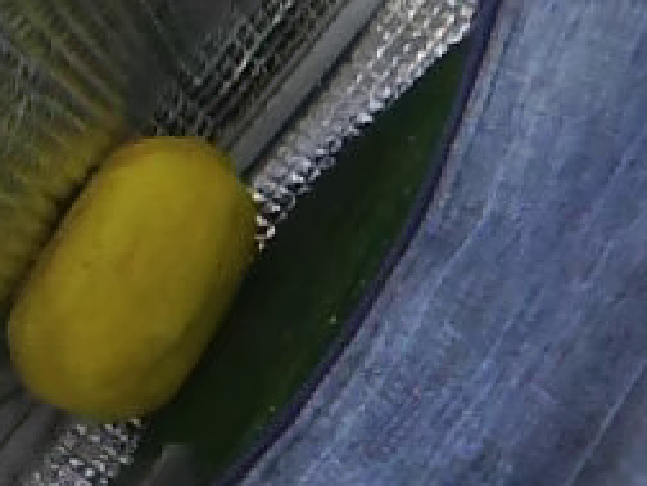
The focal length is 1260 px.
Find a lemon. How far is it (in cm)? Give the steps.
Position in the image: (129, 289)
Opposite edges: (60, 406), (216, 149)
Span in the image = √((216 - 60)² + (406 - 149)²) = 301 px
Actual span ≈ 6.4 cm
Distance = focal length · actual span / span in the image = 1260 · 6.4 / 301 = 26.8 cm
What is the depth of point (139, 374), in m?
0.268
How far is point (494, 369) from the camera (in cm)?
15.1
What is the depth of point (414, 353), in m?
0.153
